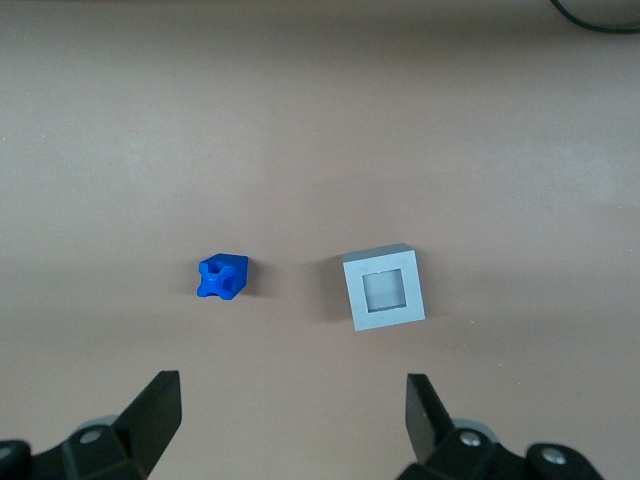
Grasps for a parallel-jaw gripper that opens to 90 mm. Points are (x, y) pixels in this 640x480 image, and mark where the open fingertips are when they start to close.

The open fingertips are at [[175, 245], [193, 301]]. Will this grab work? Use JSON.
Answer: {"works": false, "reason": "misses"}

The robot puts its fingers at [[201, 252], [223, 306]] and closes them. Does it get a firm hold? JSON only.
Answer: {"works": true}

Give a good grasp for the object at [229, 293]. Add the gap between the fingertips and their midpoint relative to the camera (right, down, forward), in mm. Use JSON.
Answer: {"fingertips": [[199, 250], [242, 303]], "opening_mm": 89, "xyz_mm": [-135, 48, 503]}

